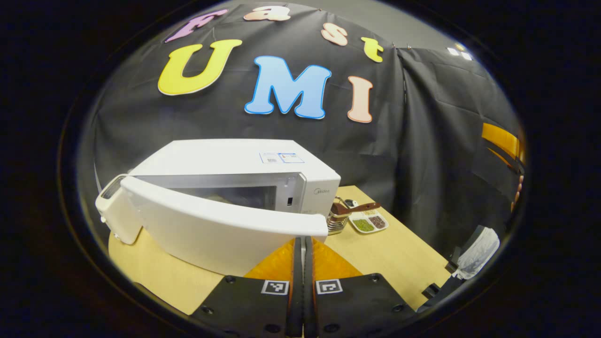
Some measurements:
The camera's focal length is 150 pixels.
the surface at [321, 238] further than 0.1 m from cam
Yes.
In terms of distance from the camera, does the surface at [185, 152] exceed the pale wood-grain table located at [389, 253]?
No.
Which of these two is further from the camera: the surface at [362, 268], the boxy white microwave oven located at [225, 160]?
The farther one is the surface at [362, 268].
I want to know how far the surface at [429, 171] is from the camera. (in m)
It's 0.667 m away.
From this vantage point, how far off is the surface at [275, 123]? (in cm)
About 60.4 cm.
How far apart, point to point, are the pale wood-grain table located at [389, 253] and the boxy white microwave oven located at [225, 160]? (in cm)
Close to 58.8 cm.
